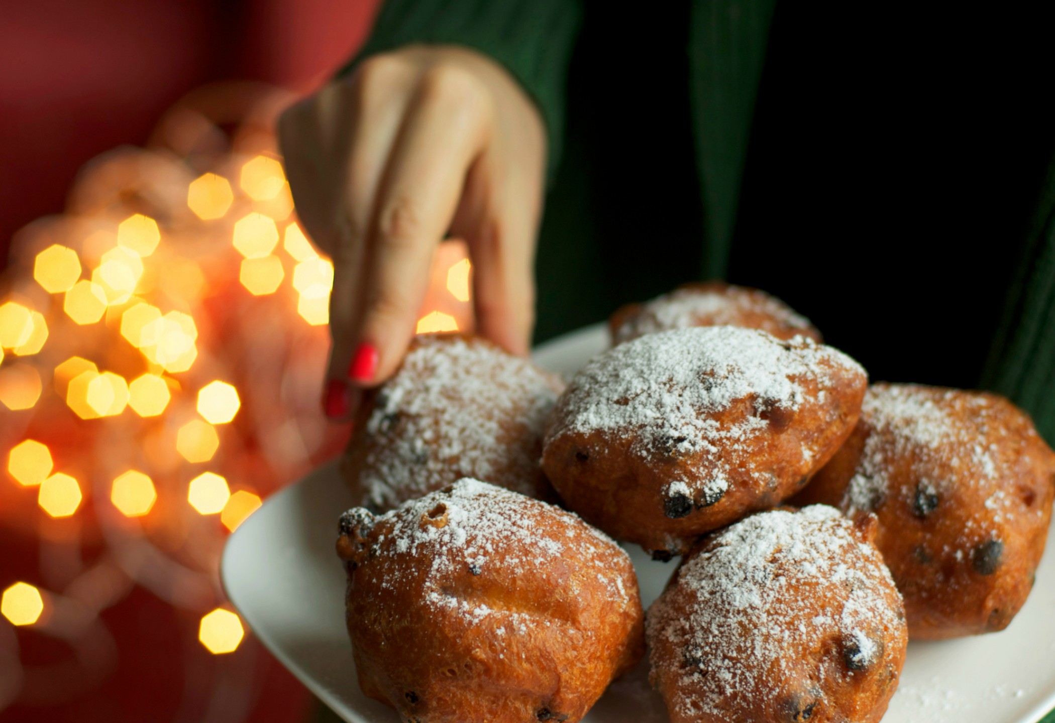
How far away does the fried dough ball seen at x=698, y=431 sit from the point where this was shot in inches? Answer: 12.8 inches
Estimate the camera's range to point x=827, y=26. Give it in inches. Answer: 18.1 inches
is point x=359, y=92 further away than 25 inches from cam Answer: no
